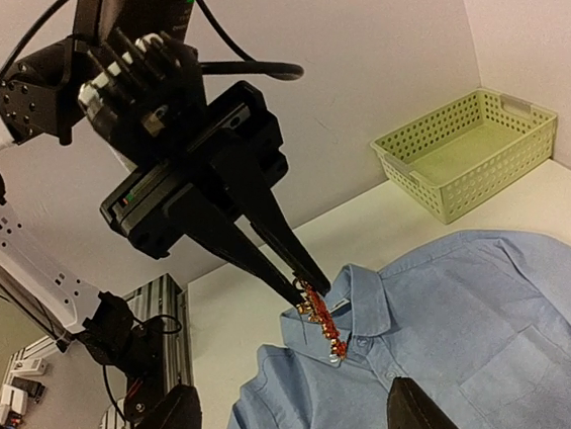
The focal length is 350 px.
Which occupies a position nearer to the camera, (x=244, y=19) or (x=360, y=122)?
(x=244, y=19)

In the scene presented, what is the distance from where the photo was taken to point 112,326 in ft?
1.387

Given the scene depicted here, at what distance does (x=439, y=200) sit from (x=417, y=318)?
179mm

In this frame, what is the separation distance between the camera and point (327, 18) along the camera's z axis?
49.1 cm

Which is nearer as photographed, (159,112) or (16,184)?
(159,112)

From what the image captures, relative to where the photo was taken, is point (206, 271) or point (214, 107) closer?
point (214, 107)

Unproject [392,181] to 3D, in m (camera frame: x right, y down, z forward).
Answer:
(0.202, -0.063, 0.634)

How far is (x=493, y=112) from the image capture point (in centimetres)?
60.6

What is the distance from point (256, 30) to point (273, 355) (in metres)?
0.456

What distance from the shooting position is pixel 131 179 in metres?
0.158

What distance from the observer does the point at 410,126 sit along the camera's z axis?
0.617 meters

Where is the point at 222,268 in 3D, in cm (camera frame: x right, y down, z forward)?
(-11.8, 10.2, 64.3)

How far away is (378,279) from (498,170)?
0.258 m

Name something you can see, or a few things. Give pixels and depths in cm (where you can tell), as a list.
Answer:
- brooch [320, 321]
- shirt [482, 336]: 33.2 cm

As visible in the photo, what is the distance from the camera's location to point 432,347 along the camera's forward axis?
13.85 inches

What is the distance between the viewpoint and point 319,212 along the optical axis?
65.9 cm

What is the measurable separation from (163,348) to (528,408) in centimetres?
51.4

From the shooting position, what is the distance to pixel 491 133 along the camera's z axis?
2.021ft
